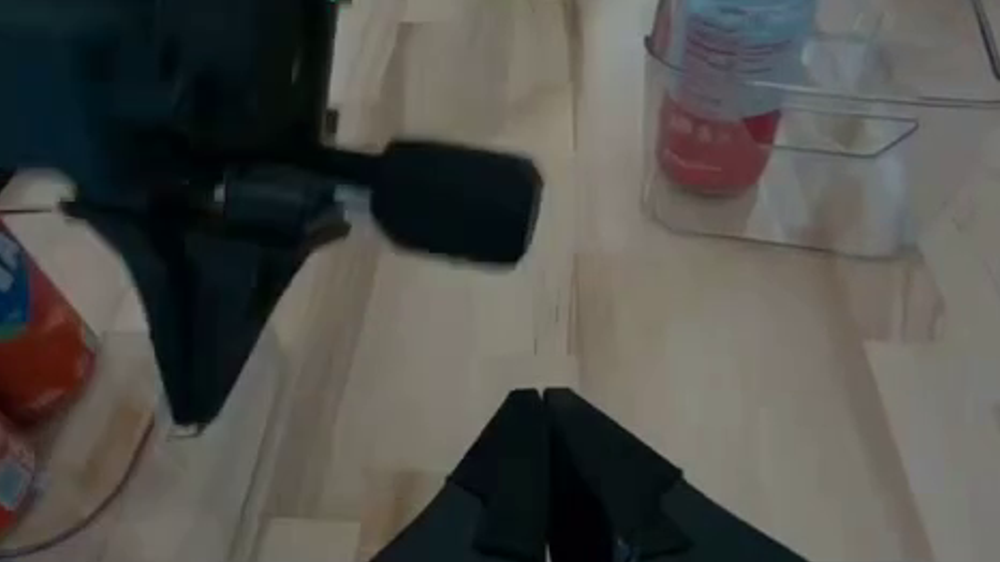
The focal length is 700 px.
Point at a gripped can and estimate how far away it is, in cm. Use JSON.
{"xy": [743, 28], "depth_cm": 32.4}
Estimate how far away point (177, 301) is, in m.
0.203
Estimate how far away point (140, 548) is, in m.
0.304
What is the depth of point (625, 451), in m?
0.082
